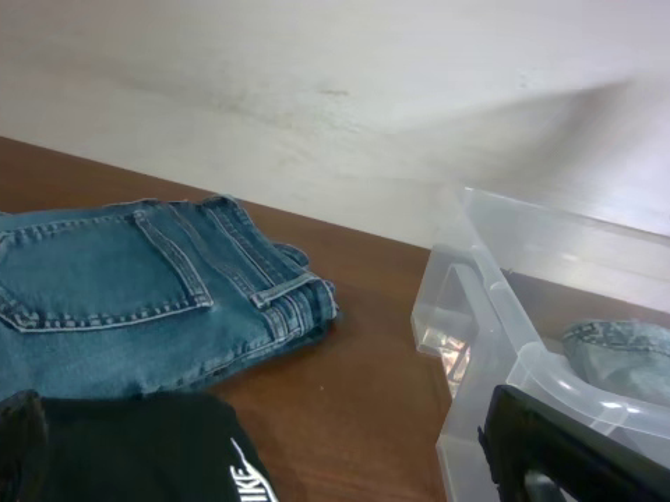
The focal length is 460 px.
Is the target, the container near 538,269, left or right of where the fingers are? right
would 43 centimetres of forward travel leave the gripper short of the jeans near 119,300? no
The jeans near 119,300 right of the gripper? no
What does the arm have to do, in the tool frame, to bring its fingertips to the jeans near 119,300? left 10.4 centimetres, down 9.4 centimetres, forward 19.3 centimetres
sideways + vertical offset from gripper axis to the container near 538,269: right 25.2 centimetres, down 13.0 centimetres
